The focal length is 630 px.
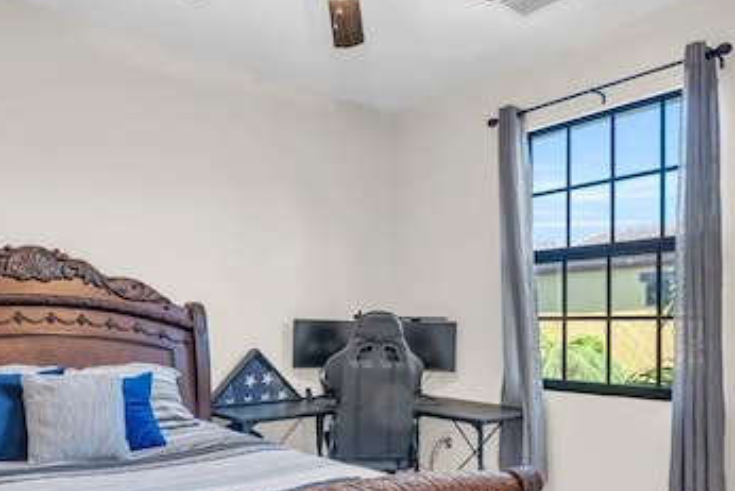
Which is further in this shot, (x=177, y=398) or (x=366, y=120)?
(x=366, y=120)

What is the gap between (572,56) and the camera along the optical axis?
12.2 ft

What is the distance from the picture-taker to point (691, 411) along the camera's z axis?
2.76 metres

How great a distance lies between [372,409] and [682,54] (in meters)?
2.37

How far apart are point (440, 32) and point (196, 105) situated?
1.50m

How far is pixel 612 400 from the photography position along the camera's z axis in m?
3.27

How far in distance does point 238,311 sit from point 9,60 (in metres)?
1.74

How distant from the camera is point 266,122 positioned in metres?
4.25

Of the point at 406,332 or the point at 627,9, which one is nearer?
the point at 627,9

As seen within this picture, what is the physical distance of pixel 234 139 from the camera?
13.4ft

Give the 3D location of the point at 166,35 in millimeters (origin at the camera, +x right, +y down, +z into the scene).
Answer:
(-1104, -1142, 3751)

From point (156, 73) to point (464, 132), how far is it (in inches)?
76.2

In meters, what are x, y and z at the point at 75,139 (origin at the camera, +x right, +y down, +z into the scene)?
(-1.53, -0.54, 3.50)

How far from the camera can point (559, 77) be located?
3.79 metres

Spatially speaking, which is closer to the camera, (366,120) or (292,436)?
(292,436)

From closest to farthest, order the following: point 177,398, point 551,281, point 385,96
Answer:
point 177,398 → point 551,281 → point 385,96

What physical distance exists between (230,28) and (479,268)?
202cm

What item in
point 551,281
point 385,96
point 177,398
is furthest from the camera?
point 385,96

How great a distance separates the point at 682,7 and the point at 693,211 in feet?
3.48

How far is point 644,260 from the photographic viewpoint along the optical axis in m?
3.32

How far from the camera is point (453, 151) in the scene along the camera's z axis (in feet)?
14.4

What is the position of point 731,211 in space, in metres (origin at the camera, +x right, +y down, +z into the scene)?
(1.70, -0.15, 2.89)

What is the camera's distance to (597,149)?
3.62 meters
